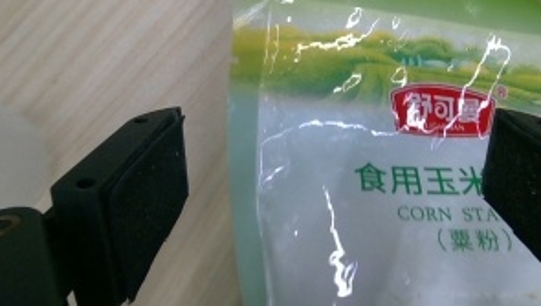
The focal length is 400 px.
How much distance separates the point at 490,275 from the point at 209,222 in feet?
0.328

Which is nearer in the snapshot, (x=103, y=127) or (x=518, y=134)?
(x=518, y=134)

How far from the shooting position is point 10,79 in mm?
160

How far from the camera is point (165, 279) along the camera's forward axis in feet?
0.496

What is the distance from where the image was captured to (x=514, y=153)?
8.6 cm

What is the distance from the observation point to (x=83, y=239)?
0.237 ft

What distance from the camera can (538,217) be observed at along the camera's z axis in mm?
81

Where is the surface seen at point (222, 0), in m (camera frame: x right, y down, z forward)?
(-0.020, -0.064, 0.167)

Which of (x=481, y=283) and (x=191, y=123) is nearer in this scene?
(x=481, y=283)

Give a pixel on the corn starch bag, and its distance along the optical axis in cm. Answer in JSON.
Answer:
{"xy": [417, 185], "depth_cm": 13.2}

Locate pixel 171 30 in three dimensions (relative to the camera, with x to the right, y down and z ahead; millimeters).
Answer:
(-40, -50, 164)

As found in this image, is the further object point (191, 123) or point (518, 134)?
point (191, 123)

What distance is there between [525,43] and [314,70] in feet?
0.274

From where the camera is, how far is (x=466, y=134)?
5.11 inches

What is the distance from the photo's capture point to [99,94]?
0.160 metres

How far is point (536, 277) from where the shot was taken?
125mm

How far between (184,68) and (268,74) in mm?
46

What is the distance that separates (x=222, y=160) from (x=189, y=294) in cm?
5.0
